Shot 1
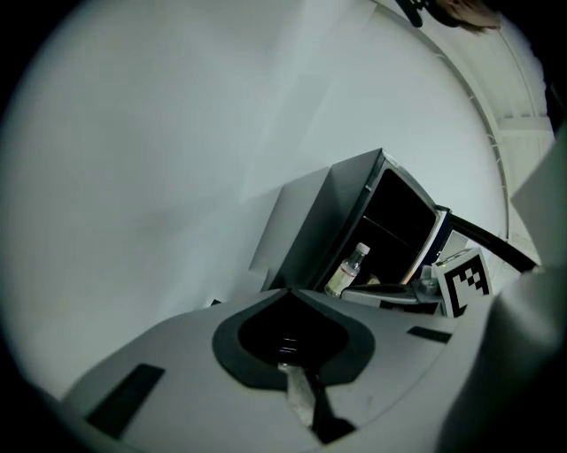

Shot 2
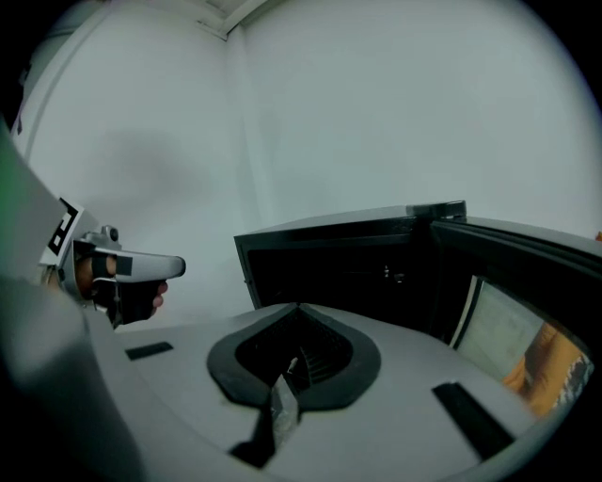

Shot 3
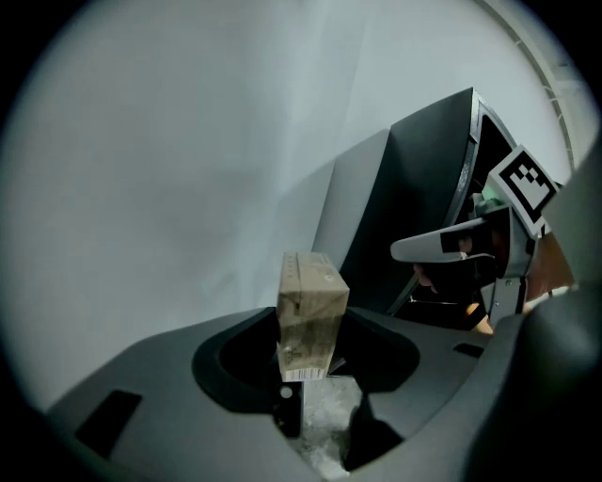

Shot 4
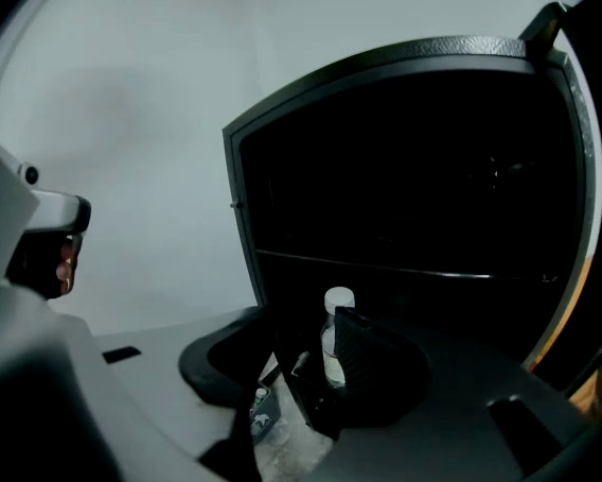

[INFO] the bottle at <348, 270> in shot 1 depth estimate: 38 cm
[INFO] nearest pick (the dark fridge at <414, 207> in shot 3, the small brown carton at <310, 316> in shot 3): The small brown carton
